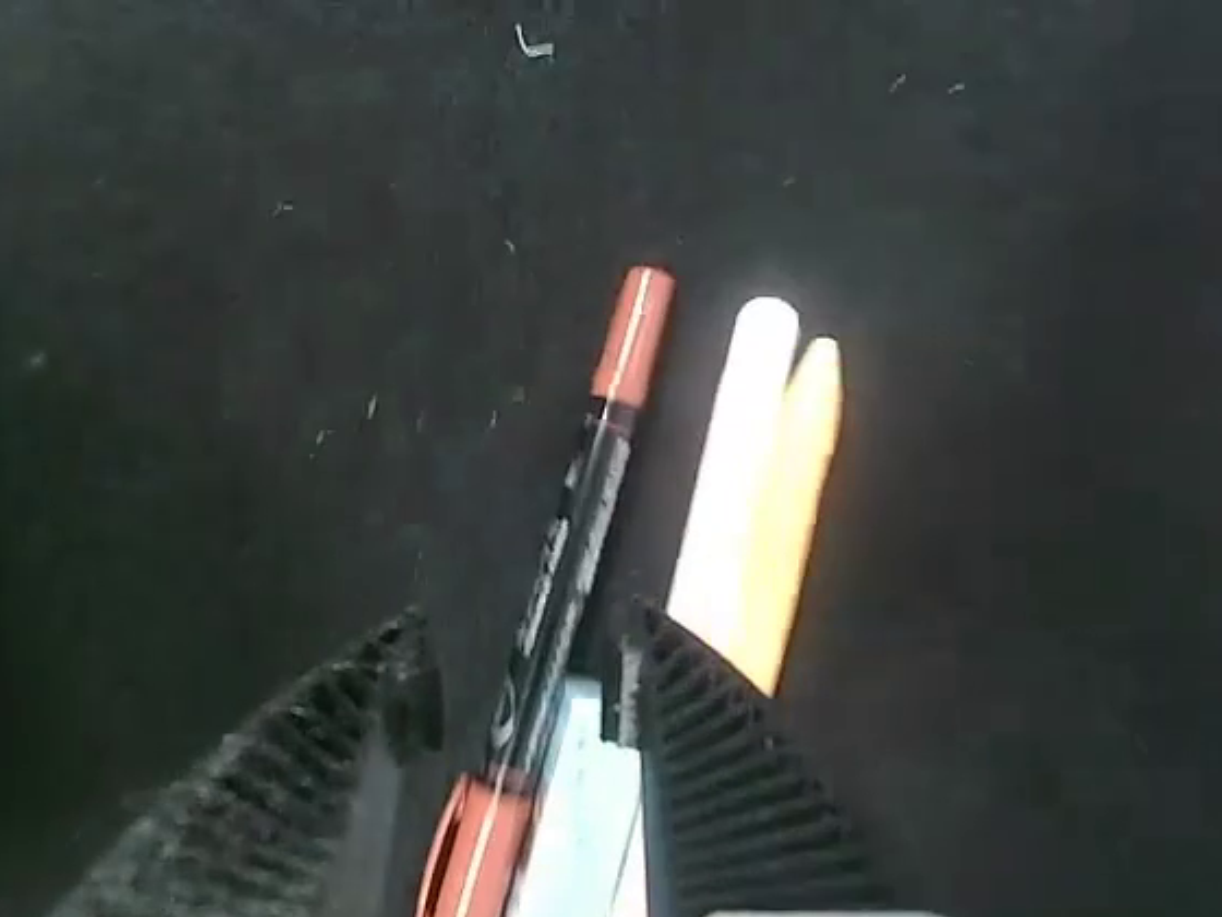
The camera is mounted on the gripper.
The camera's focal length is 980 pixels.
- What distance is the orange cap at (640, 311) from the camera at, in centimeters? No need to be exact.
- Approximately 18 centimeters.
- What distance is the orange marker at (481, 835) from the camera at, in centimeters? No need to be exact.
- Approximately 18 centimeters.
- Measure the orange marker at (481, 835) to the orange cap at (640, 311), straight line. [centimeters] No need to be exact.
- 10 centimeters
